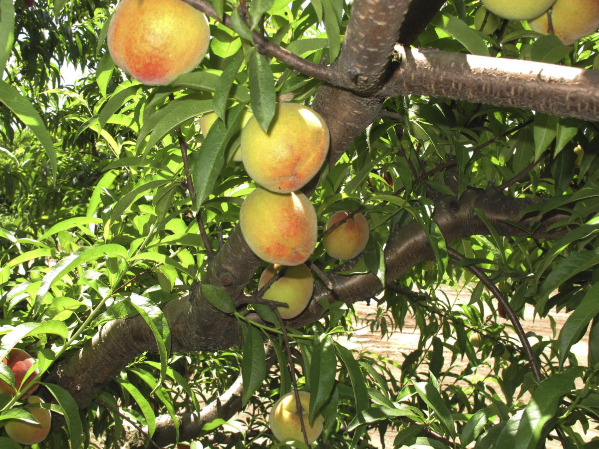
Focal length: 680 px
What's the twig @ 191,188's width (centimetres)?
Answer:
0.6 centimetres
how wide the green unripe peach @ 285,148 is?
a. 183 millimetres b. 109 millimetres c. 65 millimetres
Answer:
c.
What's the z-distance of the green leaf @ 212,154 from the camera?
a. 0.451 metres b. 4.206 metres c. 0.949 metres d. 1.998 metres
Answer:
a.
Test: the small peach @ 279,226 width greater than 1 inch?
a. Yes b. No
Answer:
a.
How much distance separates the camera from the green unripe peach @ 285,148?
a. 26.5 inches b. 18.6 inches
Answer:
b.
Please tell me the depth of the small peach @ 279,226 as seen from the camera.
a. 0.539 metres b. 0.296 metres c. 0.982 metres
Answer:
a.
